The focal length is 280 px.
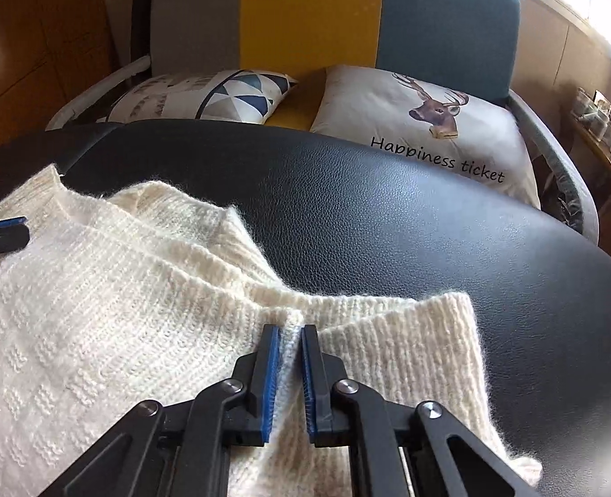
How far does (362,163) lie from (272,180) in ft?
0.26

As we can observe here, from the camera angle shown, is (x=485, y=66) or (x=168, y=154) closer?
(x=168, y=154)

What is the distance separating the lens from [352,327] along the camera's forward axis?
0.363 ft

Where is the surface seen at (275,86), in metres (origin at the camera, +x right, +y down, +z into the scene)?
(-0.068, -0.395, 0.584)

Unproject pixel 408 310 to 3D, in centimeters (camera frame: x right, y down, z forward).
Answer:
(4.4, 2.6, 11.0)

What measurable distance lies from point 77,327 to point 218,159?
0.584ft

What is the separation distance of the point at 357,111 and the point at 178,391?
515 mm

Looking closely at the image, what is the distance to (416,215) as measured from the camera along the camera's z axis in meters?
0.19

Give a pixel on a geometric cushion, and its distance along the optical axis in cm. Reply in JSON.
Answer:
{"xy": [207, 95], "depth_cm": 50.1}

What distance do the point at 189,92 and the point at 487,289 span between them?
0.65m

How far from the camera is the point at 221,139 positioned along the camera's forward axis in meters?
0.24

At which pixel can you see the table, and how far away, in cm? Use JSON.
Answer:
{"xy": [385, 214], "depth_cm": 18.9}

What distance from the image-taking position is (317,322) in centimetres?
11.7

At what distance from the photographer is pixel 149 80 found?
59.4 cm

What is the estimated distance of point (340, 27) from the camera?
0.51m

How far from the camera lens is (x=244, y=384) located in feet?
0.24

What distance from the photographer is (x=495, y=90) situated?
0.49m

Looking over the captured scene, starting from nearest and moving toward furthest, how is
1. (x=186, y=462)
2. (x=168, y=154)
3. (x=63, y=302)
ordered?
(x=186, y=462) → (x=63, y=302) → (x=168, y=154)

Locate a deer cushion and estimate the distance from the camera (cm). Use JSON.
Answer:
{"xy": [430, 125], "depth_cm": 44.0}
